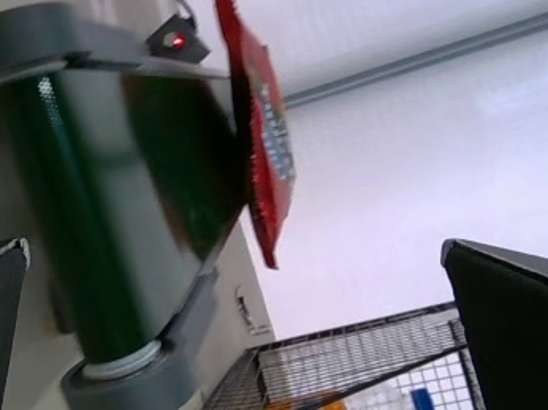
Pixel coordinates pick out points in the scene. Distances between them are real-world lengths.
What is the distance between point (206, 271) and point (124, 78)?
0.087 m

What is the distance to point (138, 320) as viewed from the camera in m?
0.184

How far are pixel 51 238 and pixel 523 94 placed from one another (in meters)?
0.889

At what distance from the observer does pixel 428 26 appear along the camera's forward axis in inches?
36.21

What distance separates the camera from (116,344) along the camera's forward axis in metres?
0.179

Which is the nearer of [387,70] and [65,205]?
[65,205]

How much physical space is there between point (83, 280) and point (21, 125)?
0.048 m

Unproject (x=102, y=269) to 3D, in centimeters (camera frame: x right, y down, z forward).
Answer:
(-5.0, 1.9, 17.9)

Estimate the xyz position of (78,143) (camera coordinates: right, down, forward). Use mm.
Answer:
(-57, -18, 177)

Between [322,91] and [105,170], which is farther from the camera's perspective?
[322,91]

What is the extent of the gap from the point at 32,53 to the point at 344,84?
2.627ft

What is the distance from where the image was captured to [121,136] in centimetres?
20.5

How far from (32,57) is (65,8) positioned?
0.77 inches

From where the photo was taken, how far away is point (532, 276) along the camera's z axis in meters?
0.087

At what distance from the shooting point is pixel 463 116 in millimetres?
954

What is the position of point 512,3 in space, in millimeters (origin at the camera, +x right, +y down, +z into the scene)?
(323, -276, 915)

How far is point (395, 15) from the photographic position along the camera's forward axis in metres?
0.915

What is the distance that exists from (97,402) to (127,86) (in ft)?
0.364

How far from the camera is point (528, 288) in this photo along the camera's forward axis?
0.087 meters

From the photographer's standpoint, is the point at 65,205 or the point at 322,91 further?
the point at 322,91

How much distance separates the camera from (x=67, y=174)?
0.175 m
